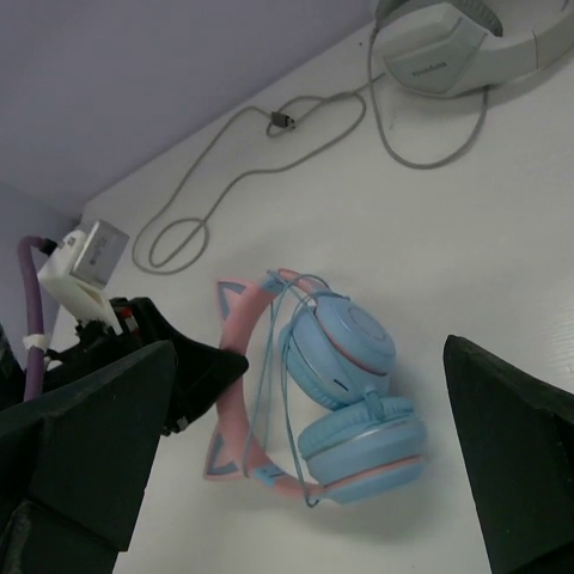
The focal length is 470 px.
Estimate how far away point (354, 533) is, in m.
0.364
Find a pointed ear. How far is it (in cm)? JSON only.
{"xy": [220, 466], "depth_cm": 39.3}
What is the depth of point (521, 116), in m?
0.417
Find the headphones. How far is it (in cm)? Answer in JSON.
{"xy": [361, 453], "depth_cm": 28.7}
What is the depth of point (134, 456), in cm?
11.8
